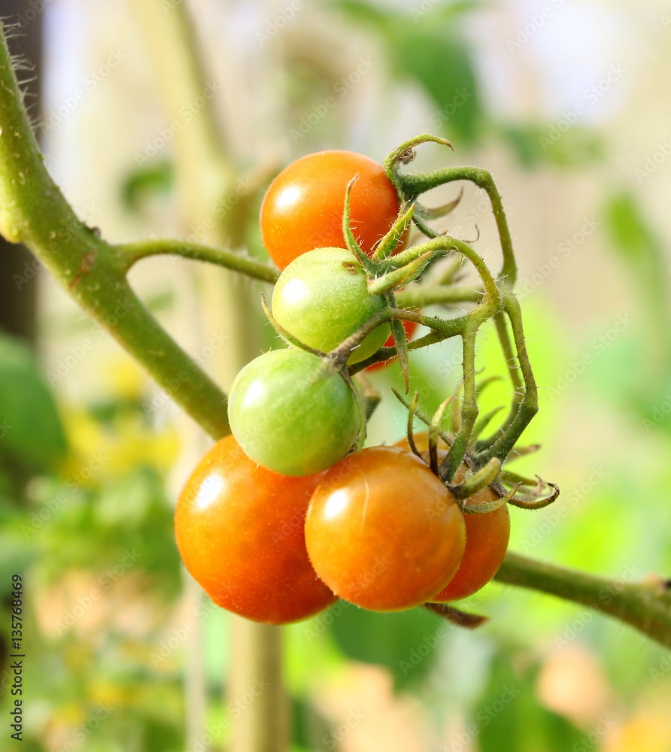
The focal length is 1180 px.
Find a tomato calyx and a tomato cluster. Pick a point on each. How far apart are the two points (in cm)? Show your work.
Tomato calyx: at (473, 465), depth ≈ 19.0 cm
Tomato cluster: at (311, 434), depth ≈ 17.7 cm
Gap in the image plane ≈ 2.6 cm
Depth gap = 19.0 − 17.7 = 1.3 cm
Distance = √(gap in the image plane² + depth gap²) = √(2.6² + 1.3²) = 2.9 cm
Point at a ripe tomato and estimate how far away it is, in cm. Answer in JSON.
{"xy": [248, 537], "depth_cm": 20.4}
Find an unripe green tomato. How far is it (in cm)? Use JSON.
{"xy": [292, 412], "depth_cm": 17.5}
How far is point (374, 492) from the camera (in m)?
0.181
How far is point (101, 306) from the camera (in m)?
0.213
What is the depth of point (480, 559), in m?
0.195
